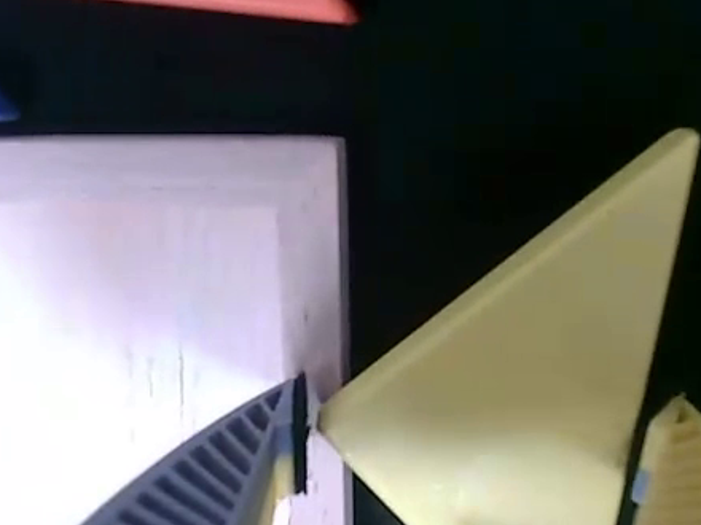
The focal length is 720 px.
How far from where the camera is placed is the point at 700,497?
0.100 meters

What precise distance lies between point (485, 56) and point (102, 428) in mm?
105

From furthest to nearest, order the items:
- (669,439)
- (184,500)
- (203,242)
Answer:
1. (203,242)
2. (669,439)
3. (184,500)

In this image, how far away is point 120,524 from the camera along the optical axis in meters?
0.089

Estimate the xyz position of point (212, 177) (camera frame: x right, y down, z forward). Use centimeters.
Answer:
(-2.3, -1.4, 12.3)

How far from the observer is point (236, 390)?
14.3 centimetres

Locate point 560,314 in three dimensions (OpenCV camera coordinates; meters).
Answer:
(0.034, 0.008, 0.117)

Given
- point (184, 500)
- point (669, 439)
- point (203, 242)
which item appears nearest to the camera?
point (184, 500)

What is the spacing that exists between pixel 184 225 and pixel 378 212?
0.036 metres

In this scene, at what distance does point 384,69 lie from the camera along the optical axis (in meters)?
0.122

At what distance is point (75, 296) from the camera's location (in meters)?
0.141

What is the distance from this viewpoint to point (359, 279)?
13.4 cm

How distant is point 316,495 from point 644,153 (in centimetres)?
8.3

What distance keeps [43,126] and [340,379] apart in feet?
0.236

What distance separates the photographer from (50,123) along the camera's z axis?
0.439 feet

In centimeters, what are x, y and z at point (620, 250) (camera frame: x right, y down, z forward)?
(4.2, -0.2, 11.4)

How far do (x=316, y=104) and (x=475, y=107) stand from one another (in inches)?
1.05

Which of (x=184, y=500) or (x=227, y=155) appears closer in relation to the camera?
(x=184, y=500)

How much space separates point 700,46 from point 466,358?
0.195 feet

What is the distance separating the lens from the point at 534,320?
117 millimetres

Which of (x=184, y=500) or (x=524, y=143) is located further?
(x=524, y=143)

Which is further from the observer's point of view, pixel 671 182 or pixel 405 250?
pixel 405 250

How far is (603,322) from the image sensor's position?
0.118 meters
